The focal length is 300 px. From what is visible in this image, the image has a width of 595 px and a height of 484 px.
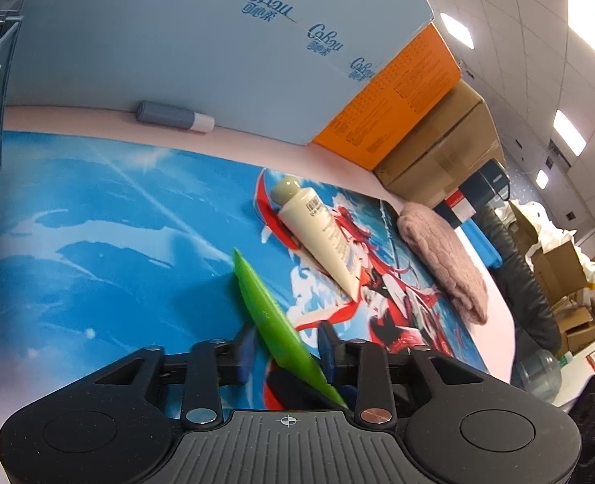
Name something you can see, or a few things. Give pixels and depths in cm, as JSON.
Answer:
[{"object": "pink knitted cloth", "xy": [445, 260], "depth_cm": 42.1}, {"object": "blue mat", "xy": [102, 228], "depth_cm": 14.0}]

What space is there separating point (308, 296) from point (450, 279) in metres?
0.302

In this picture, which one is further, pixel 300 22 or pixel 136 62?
pixel 300 22

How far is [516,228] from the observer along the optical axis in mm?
1539

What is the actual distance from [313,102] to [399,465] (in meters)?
0.365

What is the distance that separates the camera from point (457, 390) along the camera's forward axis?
0.065 metres

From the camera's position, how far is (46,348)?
87 mm

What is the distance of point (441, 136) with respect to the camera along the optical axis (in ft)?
1.615

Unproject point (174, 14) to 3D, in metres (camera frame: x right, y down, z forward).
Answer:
(-0.088, -0.169, 0.158)

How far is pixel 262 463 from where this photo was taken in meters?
0.046

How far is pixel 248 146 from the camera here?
0.311 metres

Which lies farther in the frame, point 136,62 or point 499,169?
point 499,169

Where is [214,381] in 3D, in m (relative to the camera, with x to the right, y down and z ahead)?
(-0.023, 0.038, 0.072)

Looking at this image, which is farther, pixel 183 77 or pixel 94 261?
pixel 183 77

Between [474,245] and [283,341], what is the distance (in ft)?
4.141

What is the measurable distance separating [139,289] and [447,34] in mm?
5753

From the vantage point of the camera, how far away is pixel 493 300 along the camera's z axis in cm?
74.3

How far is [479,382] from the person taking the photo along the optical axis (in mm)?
70
